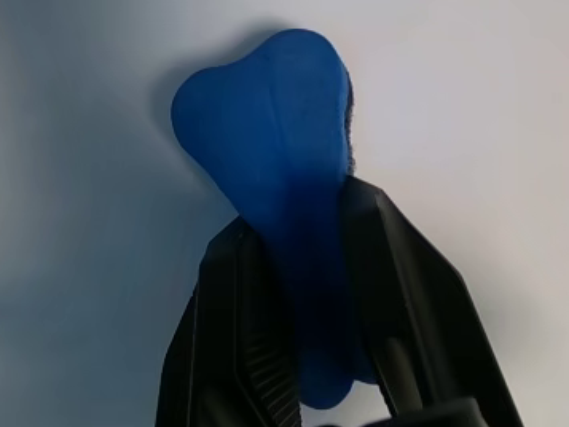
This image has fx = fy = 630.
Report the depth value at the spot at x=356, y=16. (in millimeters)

147 mm

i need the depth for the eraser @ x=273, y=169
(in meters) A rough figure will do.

0.12 m

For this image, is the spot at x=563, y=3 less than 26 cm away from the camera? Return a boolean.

true

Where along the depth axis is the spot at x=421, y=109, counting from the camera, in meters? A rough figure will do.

0.15 m

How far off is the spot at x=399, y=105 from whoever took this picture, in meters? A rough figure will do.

0.15 m

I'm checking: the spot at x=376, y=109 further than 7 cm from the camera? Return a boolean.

true

